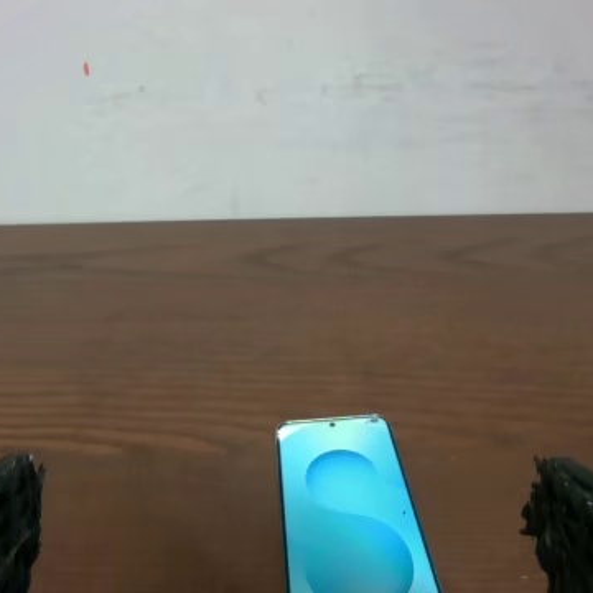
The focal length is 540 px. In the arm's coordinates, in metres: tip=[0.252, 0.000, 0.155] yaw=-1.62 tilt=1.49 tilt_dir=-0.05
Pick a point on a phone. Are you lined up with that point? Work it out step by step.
Phone: pixel (350, 506)
Where the gripper would land if lowered vertically: below the image
Gap right in the image: about 0.032 m
Gap up in the image: about 0.117 m
Image right, in the arm's axes = (cos(yaw), sin(yaw)) = (cos(-1.62), sin(-1.62)) = (-0.049, -0.999)
Image up, in the arm's axes = (-sin(yaw), cos(yaw)) = (0.999, -0.049)
Move = gap right * image right + gap up * image up = 0.032 * (-0.049, -0.999) + 0.117 * (0.999, -0.049) = (0.115, -0.038) m
Goal = tip + move = (0.252, 0.000) + (0.115, -0.038) = (0.367, -0.038) m
Length of the move = sqrt(0.115^2 + (-0.038)^2) = 0.121 m
Lined up (within 0.02 m)? 0.121 >= 0.02, so no
